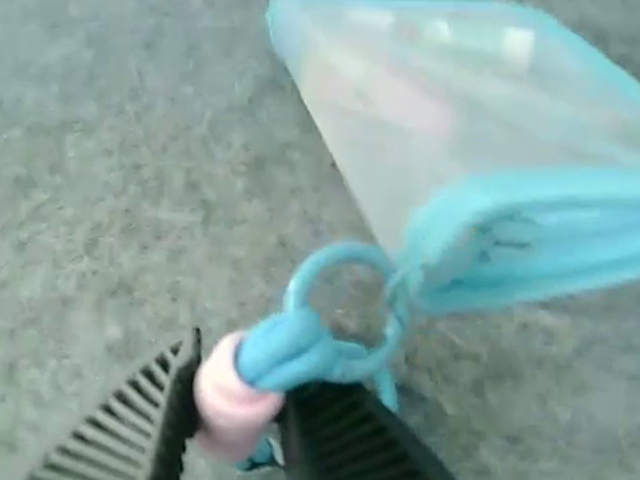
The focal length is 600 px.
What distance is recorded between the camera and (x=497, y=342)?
19.2cm

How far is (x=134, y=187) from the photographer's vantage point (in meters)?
0.23

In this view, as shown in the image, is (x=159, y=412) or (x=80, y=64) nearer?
(x=159, y=412)

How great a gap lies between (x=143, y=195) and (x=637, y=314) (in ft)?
0.57

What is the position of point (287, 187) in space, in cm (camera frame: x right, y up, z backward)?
(-1.2, 2.0, -22.6)

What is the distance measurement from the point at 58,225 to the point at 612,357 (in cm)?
19.7

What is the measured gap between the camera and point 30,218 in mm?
229

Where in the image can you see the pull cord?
(299, 345)

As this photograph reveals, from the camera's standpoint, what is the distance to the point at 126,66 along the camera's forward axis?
0.872 ft

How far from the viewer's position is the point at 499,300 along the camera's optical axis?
0.20 metres

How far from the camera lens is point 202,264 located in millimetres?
213

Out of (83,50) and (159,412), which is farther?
(83,50)

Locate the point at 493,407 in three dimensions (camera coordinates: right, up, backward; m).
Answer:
(0.051, -0.050, -0.183)

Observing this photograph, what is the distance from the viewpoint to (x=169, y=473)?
9.3cm

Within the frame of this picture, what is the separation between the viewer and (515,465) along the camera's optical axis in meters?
0.17

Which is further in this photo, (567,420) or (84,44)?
(84,44)

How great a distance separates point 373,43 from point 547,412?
0.15 m

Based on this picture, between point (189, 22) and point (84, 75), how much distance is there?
53 millimetres
